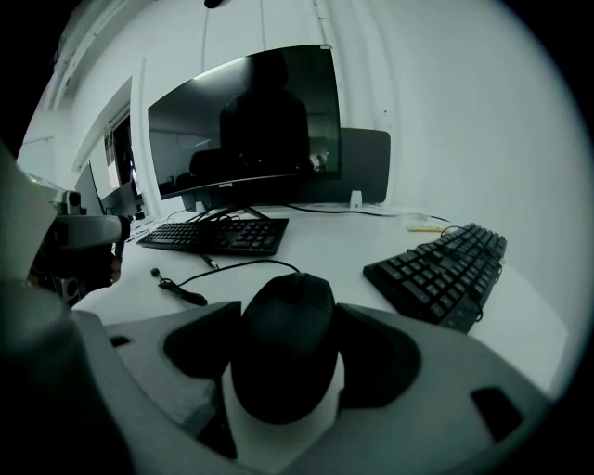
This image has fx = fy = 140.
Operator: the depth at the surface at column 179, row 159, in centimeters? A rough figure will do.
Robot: Roughly 34 centimeters from the viewpoint.
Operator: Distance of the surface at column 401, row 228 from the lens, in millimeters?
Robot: It's roughly 293 millimeters from the lens.
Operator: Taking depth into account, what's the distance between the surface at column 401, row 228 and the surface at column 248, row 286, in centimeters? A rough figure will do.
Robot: 36 centimeters
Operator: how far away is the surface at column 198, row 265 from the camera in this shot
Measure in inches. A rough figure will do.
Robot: Looks like 8 inches.
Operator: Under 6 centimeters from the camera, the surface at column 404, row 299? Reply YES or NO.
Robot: NO
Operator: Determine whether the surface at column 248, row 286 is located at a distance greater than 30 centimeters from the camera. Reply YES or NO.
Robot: NO
